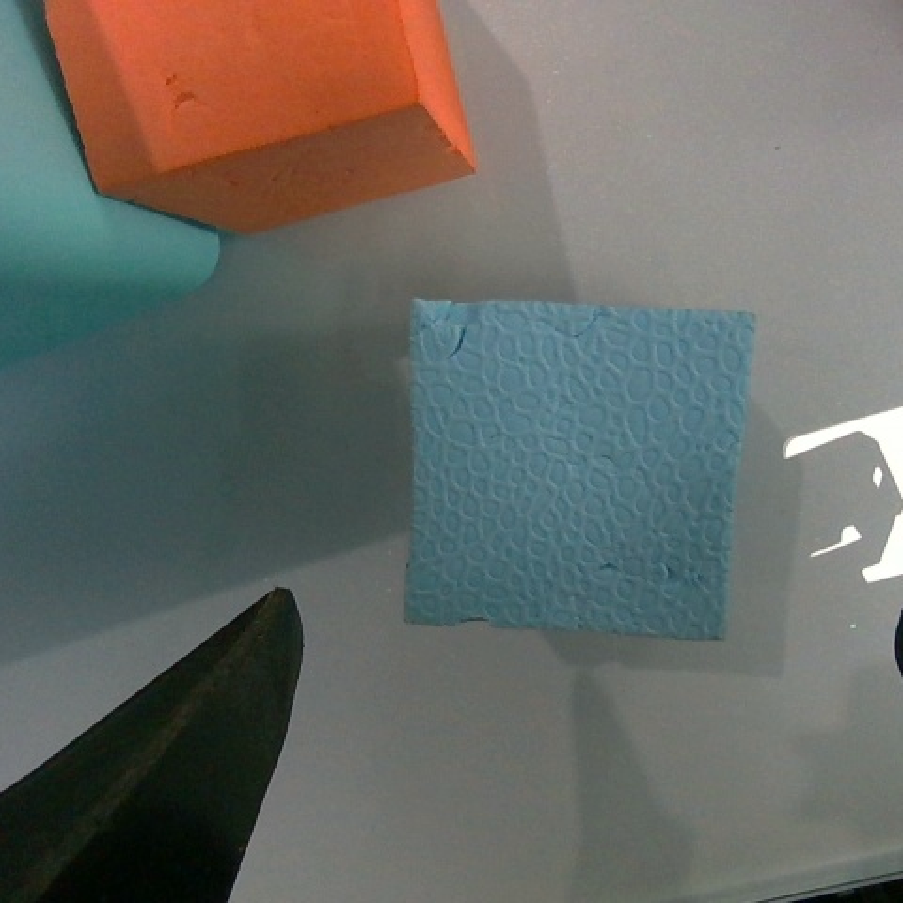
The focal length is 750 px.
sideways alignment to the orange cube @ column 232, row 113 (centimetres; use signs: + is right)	-6.0
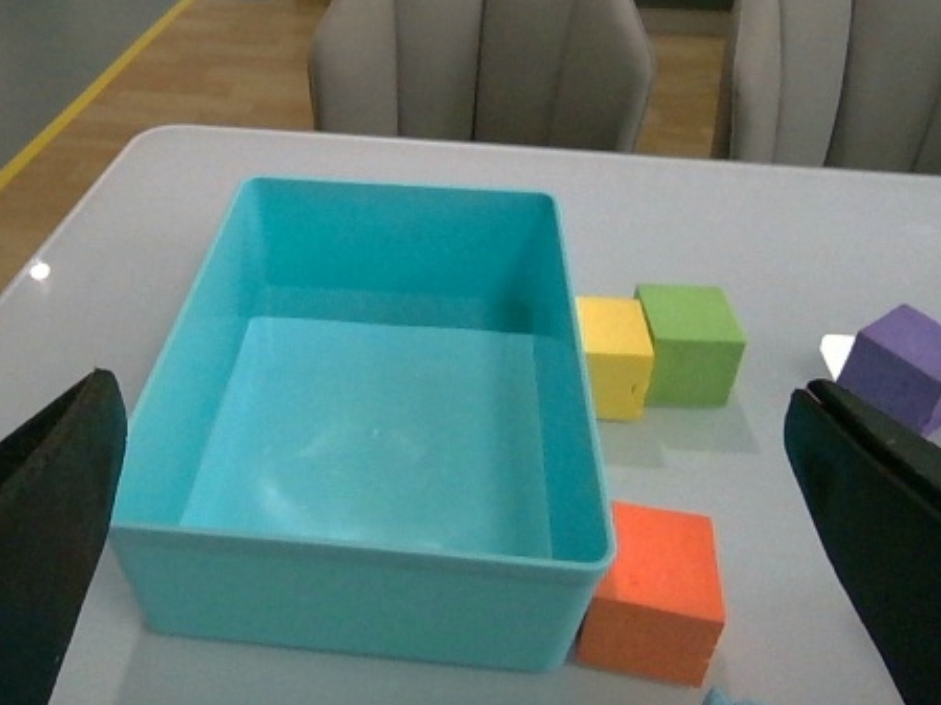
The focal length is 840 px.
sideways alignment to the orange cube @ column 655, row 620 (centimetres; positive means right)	+12.4
